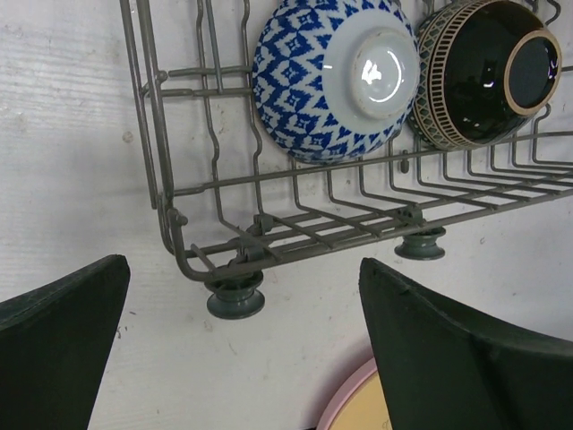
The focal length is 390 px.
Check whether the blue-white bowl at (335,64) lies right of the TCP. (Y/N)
Y
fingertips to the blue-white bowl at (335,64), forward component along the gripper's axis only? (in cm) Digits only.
12.2
